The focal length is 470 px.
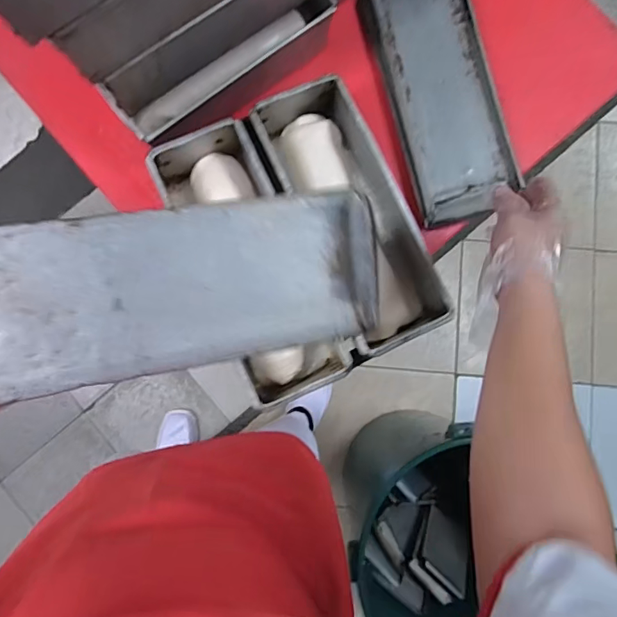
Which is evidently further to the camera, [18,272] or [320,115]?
[320,115]

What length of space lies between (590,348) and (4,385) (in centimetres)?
159.9

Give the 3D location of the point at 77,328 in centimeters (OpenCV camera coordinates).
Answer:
(-18.0, 1.5, 35.9)

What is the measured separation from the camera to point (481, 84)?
675 millimetres

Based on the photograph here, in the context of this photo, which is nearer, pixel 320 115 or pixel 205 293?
pixel 205 293

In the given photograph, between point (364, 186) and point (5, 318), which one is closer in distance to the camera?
point (5, 318)

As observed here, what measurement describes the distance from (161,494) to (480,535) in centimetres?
30.3

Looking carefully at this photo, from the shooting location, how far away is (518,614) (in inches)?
10.46

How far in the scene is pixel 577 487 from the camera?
356 mm

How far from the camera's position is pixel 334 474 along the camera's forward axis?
1342 millimetres

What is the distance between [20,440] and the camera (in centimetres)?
133.0

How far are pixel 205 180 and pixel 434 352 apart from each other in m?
0.920

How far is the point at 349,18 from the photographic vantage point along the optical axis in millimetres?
714

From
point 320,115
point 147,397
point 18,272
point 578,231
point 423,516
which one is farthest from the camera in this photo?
point 578,231

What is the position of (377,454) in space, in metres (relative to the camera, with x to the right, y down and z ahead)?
(0.173, 0.367, 1.185)

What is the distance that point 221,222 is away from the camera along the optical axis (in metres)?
0.384

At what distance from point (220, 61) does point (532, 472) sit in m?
0.608

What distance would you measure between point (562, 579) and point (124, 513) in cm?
36.2

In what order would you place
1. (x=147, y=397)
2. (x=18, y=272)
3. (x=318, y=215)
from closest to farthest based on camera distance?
(x=18, y=272) → (x=318, y=215) → (x=147, y=397)

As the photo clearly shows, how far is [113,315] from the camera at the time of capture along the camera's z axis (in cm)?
36.6

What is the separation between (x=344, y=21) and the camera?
71.4 cm

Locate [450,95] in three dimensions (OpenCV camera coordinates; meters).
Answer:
(0.206, -0.310, 0.679)

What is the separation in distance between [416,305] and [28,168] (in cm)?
128.2
